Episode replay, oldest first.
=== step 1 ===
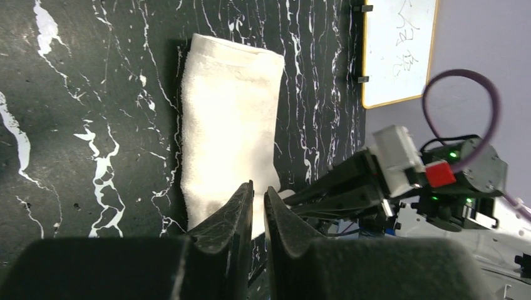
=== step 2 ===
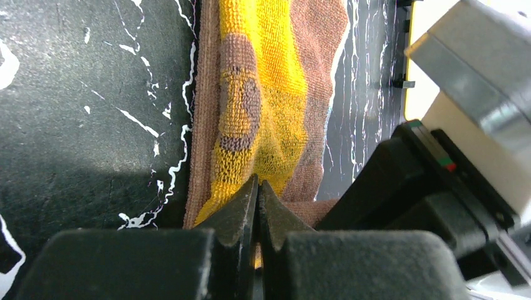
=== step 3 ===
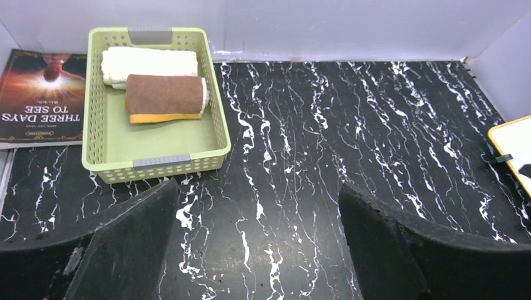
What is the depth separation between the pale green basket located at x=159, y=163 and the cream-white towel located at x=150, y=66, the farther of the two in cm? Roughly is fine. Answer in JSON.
{"answer_cm": 10}
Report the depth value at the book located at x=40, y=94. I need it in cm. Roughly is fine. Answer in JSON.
{"answer_cm": 48}
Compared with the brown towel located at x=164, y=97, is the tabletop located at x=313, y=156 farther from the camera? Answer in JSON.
{"answer": true}
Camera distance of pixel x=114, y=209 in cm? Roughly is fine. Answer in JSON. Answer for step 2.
{"answer_cm": 9}
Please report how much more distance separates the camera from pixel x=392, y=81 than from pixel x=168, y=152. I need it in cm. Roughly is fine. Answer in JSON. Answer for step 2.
{"answer_cm": 41}
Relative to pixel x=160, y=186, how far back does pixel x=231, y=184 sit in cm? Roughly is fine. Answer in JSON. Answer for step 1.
{"answer_cm": 5}
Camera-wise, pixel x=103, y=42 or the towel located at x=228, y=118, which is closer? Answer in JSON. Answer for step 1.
{"answer": "pixel x=103, y=42"}
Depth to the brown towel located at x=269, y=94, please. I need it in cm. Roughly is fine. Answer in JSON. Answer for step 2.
{"answer_cm": 14}
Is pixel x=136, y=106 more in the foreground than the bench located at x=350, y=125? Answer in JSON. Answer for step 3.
{"answer": true}
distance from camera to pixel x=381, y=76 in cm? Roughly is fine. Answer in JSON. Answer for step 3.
{"answer_cm": 71}
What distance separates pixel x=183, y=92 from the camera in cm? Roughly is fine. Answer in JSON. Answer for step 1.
{"answer_cm": 23}
